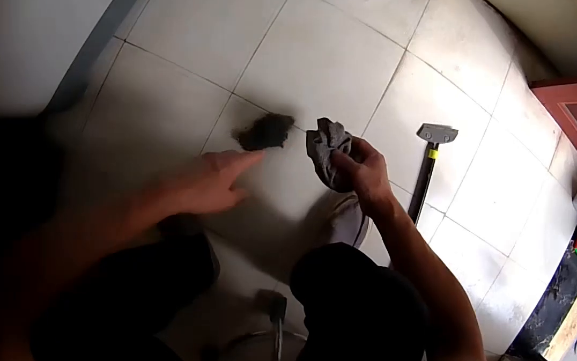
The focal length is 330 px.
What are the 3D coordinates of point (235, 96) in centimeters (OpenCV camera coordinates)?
(-11.6, -18.6, 70.9)

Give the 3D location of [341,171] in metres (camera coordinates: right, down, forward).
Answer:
(0.086, -0.015, 0.529)

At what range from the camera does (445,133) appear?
74.3 cm

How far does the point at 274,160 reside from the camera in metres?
0.738

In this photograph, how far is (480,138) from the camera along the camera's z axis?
75.8 centimetres

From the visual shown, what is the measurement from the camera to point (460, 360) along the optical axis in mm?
313

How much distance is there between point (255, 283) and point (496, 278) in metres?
0.726

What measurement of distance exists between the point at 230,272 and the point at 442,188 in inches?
22.37

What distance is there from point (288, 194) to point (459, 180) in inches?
17.37

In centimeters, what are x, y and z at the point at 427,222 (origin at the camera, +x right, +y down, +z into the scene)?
(35.3, 10.5, 77.8)

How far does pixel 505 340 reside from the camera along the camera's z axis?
2.867ft

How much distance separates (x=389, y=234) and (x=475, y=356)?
8.98 inches

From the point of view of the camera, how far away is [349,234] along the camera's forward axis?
70.9 cm

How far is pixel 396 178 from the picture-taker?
0.762 meters

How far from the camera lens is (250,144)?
0.717 meters

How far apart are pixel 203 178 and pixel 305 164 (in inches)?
15.68

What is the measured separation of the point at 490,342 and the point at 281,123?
99.1 centimetres

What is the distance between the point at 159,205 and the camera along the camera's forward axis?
0.336 m
